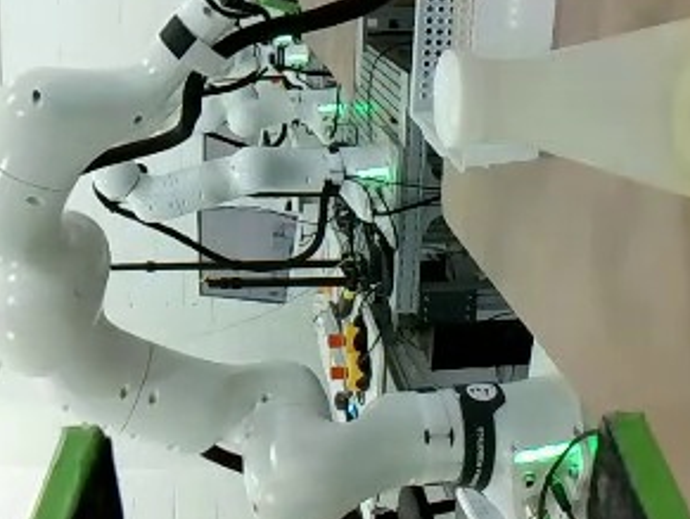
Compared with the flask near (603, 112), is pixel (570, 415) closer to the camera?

nope

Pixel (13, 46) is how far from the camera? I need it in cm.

414.5 centimeters

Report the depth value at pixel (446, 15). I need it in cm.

86.4 centimeters

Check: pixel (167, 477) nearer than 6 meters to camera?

yep

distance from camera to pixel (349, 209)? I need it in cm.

221.3 centimeters

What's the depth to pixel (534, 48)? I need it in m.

0.712 meters

